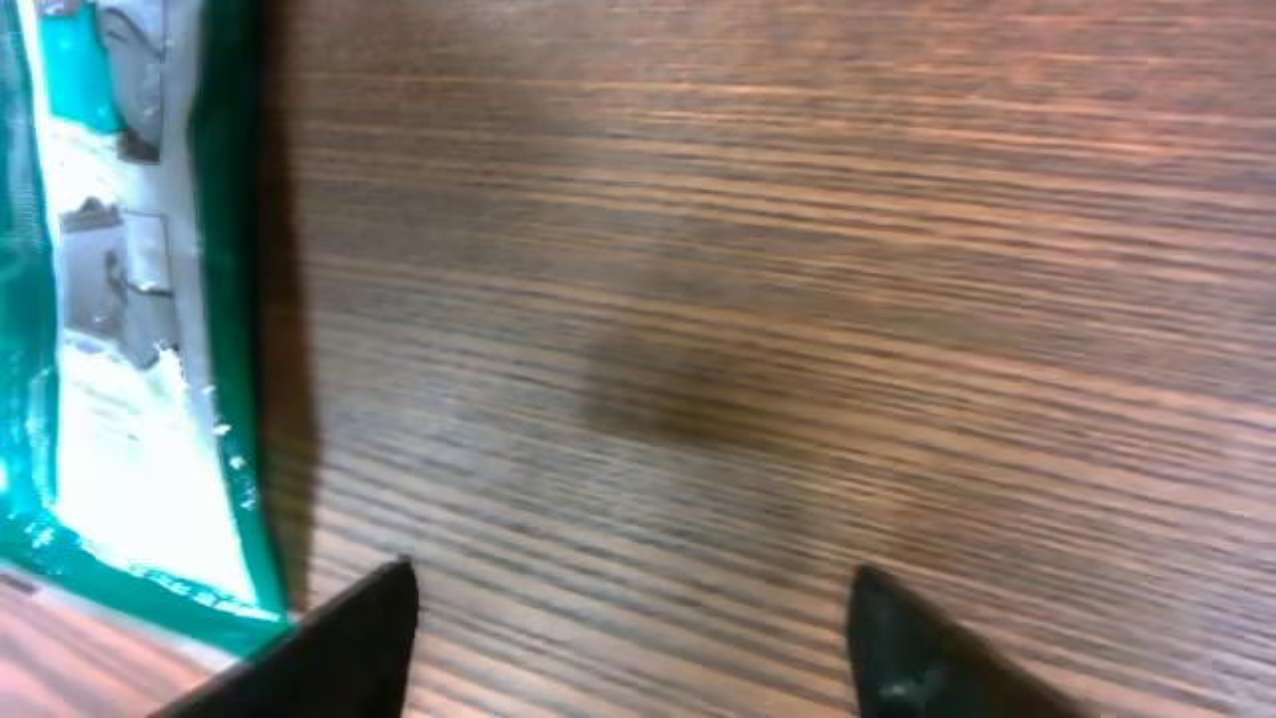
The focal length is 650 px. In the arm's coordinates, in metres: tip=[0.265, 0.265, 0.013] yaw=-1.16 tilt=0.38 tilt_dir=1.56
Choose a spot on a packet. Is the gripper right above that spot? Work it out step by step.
Packet: pixel (130, 501)
Where the gripper would land: (678, 515)
Error right in the image ≈ -0.133 m
Error up in the image ≈ -0.017 m (measured in the arm's xy plane; from this camera angle, the point appears above the landing spot)
Image right, in the arm's axes = (cos(yaw), sin(yaw)) = (cos(-1.16), sin(-1.16)) = (0.399, -0.917)
Image up, in the arm's axes = (-sin(yaw), cos(yaw)) = (0.917, 0.399)
Move = error right × image right + error up × image up = -0.133 × (0.399, -0.917) + (-0.017) × (0.917, 0.399) = (-0.069, 0.115) m
New position = tip + move = (0.265, 0.265) + (-0.069, 0.115) = (0.196, 0.380) m
Length of the move = √((-0.069)² + 0.115²) = 0.134 m
Lined up (within 0.02 m)? 0.134 ≥ 0.02, so no
